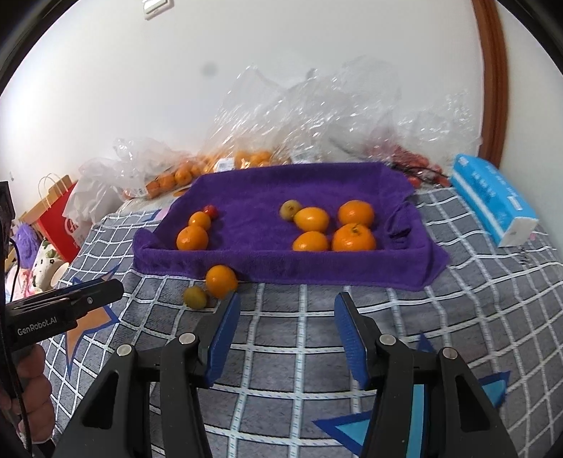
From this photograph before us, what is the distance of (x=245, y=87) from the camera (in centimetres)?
35.0

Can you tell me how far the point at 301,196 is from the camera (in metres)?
0.332

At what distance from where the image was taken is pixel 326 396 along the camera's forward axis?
0.124 metres

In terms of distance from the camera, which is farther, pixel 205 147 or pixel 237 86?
pixel 205 147

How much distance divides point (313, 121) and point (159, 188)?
0.359 meters

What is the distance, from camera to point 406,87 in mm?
356

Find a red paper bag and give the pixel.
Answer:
(58, 214)

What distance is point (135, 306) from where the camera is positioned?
0.696ft

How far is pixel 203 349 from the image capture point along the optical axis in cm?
6.5

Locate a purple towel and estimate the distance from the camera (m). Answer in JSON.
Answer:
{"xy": [293, 186], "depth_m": 0.360}

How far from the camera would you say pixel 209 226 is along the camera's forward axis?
0.964ft

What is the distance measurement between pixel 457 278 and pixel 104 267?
0.498 meters

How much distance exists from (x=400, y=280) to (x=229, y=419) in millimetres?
189

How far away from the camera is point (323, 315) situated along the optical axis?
0.599ft

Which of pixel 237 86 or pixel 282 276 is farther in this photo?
pixel 237 86

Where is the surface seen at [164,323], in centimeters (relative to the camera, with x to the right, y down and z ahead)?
(-12.3, 9.6, 19.3)

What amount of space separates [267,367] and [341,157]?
1.107ft

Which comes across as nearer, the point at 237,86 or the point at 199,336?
the point at 199,336

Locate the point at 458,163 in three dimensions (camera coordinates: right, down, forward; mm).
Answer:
(280, -110, 257)

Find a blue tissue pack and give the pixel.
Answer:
(494, 200)
